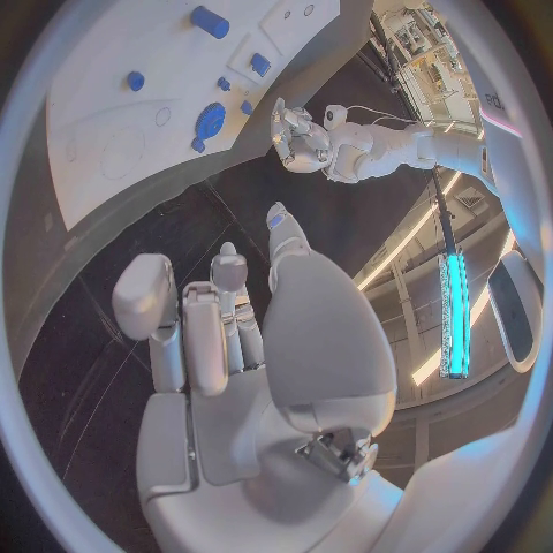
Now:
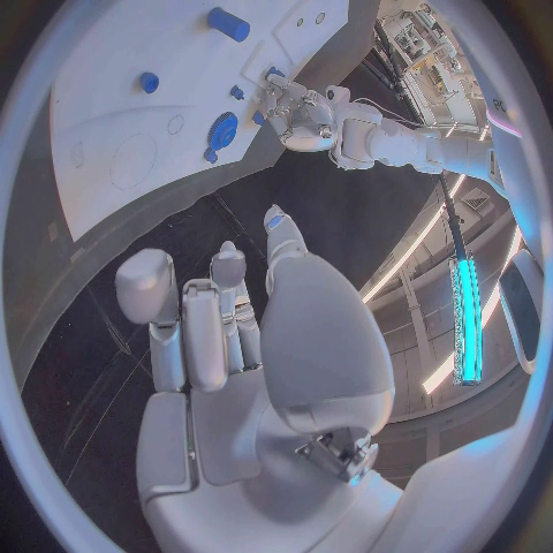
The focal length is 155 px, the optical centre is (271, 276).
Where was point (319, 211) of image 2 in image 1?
[311, 201]
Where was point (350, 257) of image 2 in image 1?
[341, 248]
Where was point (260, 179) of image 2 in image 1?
[252, 167]
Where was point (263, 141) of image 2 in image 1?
[252, 130]
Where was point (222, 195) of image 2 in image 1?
[213, 183]
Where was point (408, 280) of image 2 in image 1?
[400, 273]
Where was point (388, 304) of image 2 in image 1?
[379, 296]
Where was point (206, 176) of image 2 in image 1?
[195, 165]
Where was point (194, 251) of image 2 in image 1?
[185, 239]
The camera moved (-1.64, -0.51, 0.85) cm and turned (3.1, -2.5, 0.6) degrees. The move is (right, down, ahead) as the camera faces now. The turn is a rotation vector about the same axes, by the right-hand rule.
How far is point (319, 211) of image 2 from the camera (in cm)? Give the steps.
Same point in image 1: (311, 201)
Lens distortion: too large to triangulate
Depth by eye ≈ 87.3 cm
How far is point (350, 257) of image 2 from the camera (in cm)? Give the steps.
Same point in image 1: (341, 248)
Lens distortion: too large to triangulate
Depth by eye ≈ 102.7 cm
